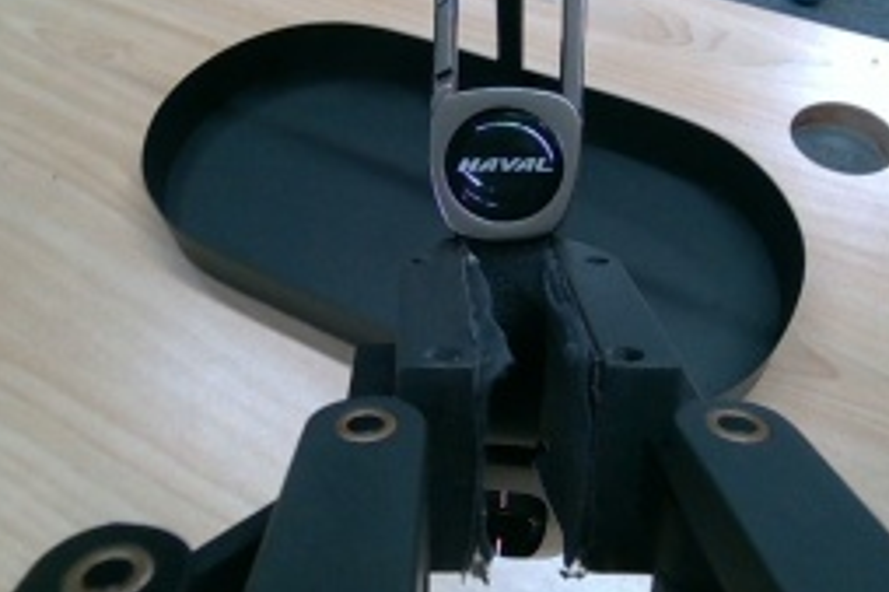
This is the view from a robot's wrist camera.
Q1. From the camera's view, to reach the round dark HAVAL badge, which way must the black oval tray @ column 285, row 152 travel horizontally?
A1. right

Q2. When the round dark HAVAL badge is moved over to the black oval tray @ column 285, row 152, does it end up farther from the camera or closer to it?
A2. farther

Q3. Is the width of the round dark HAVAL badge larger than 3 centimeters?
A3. no

